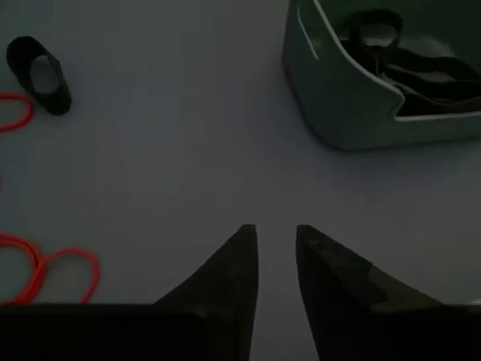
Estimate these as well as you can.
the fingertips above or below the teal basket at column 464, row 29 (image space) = Below
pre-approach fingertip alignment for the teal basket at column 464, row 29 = Right: 7.5 in / up: 3.3 in
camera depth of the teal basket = 11.8 in
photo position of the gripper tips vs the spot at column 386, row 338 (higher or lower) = Higher
